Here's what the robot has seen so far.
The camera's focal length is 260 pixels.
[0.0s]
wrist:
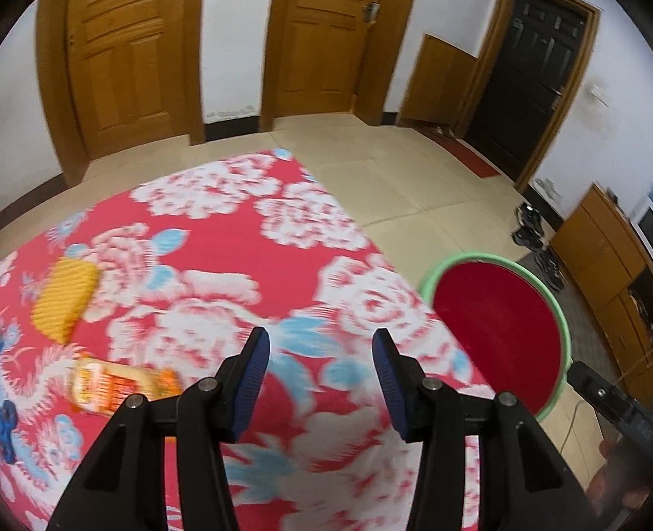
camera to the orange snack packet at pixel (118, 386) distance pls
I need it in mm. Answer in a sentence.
The orange snack packet at pixel (118, 386) is at a depth of 115 millimetres.
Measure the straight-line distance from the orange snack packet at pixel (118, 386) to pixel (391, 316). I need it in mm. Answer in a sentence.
The segment joining the orange snack packet at pixel (118, 386) and pixel (391, 316) has a length of 209 millimetres.
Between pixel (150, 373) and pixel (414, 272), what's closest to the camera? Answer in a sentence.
In the depth comparison of pixel (150, 373) and pixel (414, 272), the closer one is pixel (150, 373).
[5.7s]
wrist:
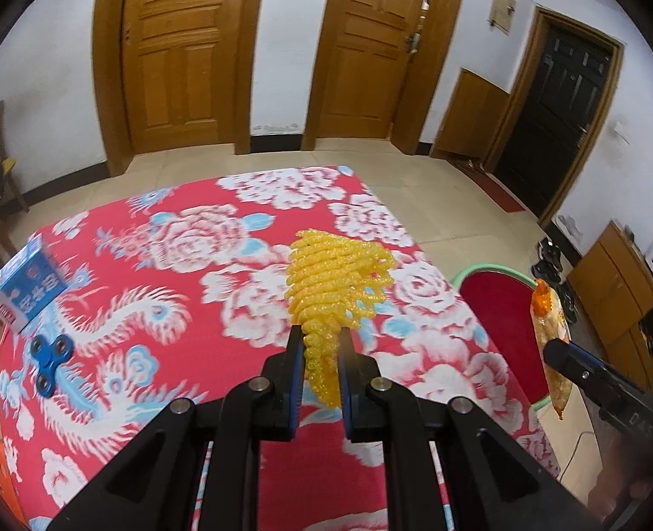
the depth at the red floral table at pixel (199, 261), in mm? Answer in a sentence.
The estimated depth of the red floral table at pixel (199, 261) from the camera is 248 millimetres.
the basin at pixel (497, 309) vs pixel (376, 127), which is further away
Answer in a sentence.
Of the basin at pixel (497, 309) and pixel (376, 127), the one sitting further away is pixel (376, 127).
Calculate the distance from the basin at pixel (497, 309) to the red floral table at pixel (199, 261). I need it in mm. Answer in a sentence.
Measured point to point, the basin at pixel (497, 309) and the red floral table at pixel (199, 261) are 484 millimetres apart.
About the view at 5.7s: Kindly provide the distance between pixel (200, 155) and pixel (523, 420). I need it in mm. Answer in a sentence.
The vector from pixel (200, 155) to pixel (523, 420) has a length of 1889 millimetres.
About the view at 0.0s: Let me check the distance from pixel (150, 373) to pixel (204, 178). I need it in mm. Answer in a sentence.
Measured in 3D, the distance from pixel (150, 373) to pixel (204, 178) is 234 millimetres.
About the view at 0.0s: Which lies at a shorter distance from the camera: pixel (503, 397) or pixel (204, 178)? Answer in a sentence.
Weighing pixel (503, 397) against pixel (204, 178) for camera distance, the nearer is pixel (503, 397).
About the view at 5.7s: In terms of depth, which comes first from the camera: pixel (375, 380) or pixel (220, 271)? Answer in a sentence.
Comparing pixel (375, 380) and pixel (220, 271), the smaller distance from the camera belongs to pixel (375, 380).
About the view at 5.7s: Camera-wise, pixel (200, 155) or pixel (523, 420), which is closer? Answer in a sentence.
Of pixel (523, 420) and pixel (200, 155), the one nearer the lens is pixel (523, 420).
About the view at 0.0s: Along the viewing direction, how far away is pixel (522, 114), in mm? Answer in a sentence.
As far as I can tell, pixel (522, 114) is 1532 millimetres from the camera.
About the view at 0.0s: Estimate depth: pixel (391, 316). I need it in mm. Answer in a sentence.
Measured from the camera, pixel (391, 316) is 205 millimetres away.
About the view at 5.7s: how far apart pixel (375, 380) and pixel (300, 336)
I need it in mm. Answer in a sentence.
As the crow flies, pixel (375, 380) to pixel (300, 336) is 42 millimetres.
